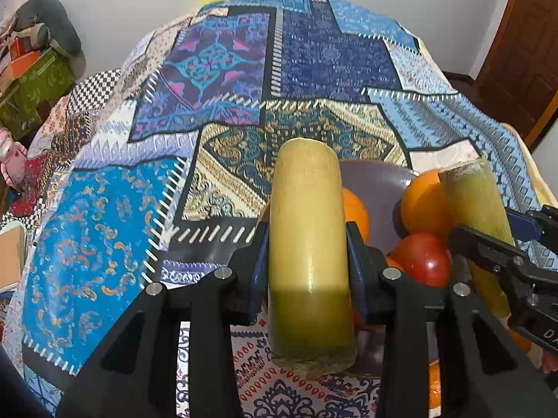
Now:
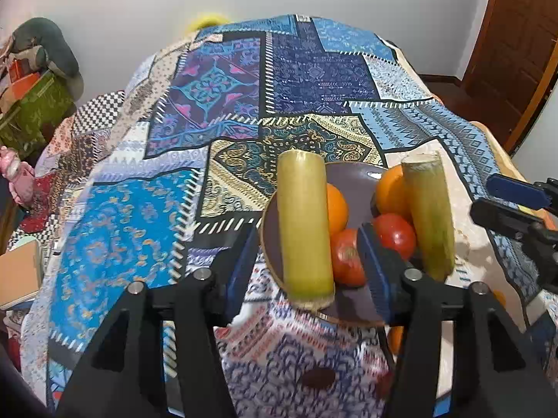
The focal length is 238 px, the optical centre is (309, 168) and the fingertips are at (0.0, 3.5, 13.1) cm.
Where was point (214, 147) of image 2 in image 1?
[205, 133]
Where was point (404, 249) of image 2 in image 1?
[438, 281]
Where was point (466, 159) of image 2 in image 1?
[500, 166]
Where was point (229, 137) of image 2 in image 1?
[225, 121]
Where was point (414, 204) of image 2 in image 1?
[461, 221]
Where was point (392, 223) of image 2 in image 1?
[425, 248]
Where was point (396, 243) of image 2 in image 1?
[429, 275]
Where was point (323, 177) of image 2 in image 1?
[338, 178]
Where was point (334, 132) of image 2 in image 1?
[350, 122]
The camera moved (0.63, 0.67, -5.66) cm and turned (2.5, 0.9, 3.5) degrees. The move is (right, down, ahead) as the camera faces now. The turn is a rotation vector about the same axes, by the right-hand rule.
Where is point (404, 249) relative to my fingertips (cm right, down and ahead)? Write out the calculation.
Same point in image 1: (438, 281)
Lens distortion: too large to triangulate
Depth by eye ≈ 17.9 cm
Right of the camera ≈ 7.9 cm
Down from the camera ≈ 6.8 cm
From the fingertips = (right, down, depth) − fingertips = (7.9, 6.8, 17.9) − (0.0, 3.5, 13.1) = (7.9, 3.3, 4.8) cm
Between the fingers? no
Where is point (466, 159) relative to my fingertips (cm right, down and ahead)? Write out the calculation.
Same point in image 1: (500, 166)
Lens distortion: too large to triangulate
Depth by eye ≈ 27.8 cm
Right of the camera ≈ 21.9 cm
Down from the camera ≈ -1.3 cm
From the fingertips = (right, down, depth) − fingertips = (21.9, -1.3, 27.8) − (0.0, 3.5, 13.1) = (21.9, -4.8, 14.7) cm
Between the fingers? no
